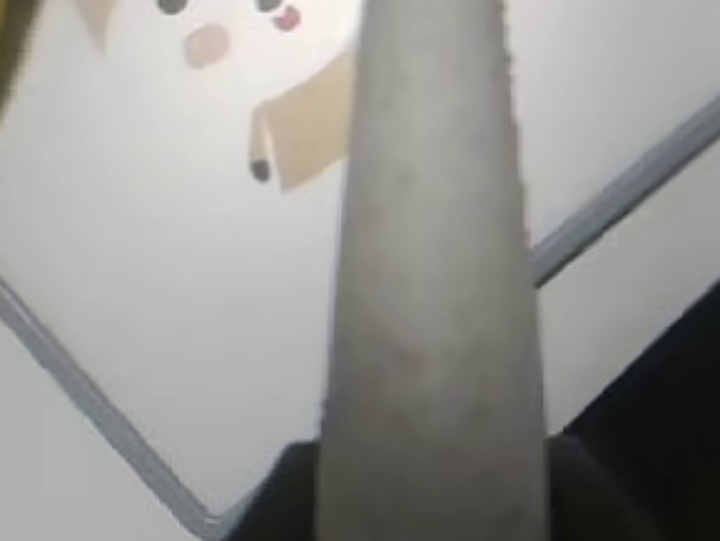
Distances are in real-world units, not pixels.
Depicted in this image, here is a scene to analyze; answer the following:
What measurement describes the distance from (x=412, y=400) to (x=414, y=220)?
1.5 cm

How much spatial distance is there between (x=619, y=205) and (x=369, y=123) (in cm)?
23.4

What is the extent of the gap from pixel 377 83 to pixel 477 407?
1.21 inches

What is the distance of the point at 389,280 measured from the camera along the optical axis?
0.096m

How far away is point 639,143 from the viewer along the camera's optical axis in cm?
32.6

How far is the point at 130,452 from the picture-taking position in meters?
0.352

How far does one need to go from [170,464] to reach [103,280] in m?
0.055

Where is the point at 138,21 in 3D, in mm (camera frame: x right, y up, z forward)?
(-60, 68, 341)

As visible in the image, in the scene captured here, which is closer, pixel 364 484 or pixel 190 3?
pixel 364 484

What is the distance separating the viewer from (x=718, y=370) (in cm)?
32.5

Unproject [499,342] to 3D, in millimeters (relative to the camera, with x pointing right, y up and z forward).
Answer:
(11, -6, 94)

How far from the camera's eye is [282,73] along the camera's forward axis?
337 millimetres

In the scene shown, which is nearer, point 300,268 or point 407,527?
point 407,527

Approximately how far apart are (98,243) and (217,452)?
6.7cm

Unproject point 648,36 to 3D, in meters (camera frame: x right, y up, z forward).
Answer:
(0.077, 0.063, 0.323)

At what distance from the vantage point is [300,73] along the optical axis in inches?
13.22

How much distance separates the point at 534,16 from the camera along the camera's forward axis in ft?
1.073

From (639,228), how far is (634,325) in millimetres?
27

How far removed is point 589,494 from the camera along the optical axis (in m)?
0.103

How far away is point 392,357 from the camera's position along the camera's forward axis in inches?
3.67
